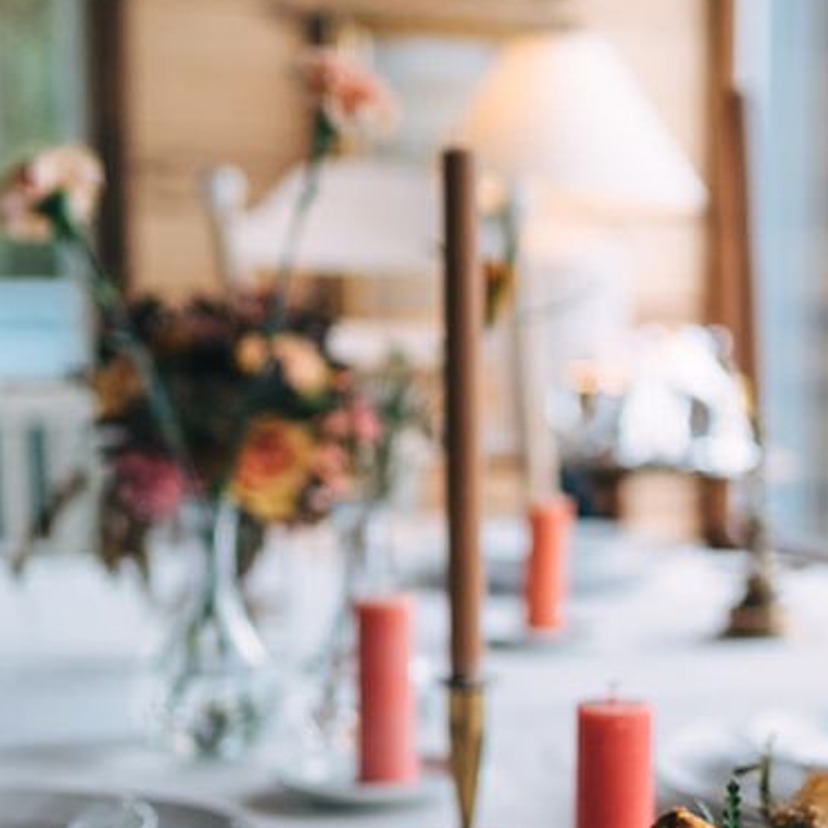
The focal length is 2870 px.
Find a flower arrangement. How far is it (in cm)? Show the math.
Location: (219, 362)
Edges: (246, 554), (304, 59)
Span in pixels = √((304 - 246)² + (554 - 59)²) = 498 px
True span ≈ 30.0 cm
Distance from the camera = focal length × true span / span in pixels = 2870 × 30.0 / 498 = 172.9 cm
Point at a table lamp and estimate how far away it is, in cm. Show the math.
Location: (579, 179)
Edges: (547, 492), (583, 32)
Span in pixels = √((583 - 547)² + (492 - 32)²) = 461 px
True span ≈ 45.9 cm
Distance from the camera = focal length × true span / span in pixels = 2870 × 45.9 / 461 = 285.8 cm
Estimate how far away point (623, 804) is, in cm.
122.7
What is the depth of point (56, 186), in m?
1.603
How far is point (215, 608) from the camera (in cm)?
165.4
